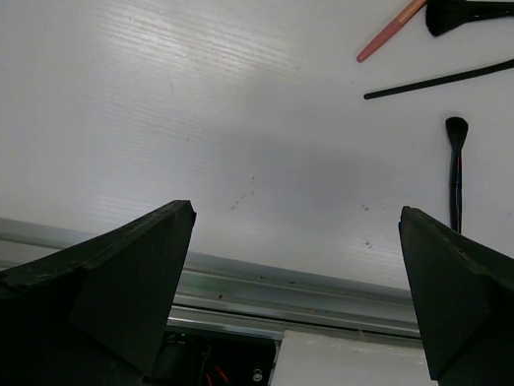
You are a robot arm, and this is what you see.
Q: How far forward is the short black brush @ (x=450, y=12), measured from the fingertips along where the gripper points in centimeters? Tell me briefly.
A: 26.2 cm forward.
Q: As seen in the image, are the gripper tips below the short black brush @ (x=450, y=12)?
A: Yes.
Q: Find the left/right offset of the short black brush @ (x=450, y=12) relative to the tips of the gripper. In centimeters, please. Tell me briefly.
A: Probably 13.6 cm to the right.
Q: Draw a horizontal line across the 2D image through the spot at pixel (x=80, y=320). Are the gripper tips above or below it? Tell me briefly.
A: In the 2D image, the gripper tips are above the spot at pixel (x=80, y=320).
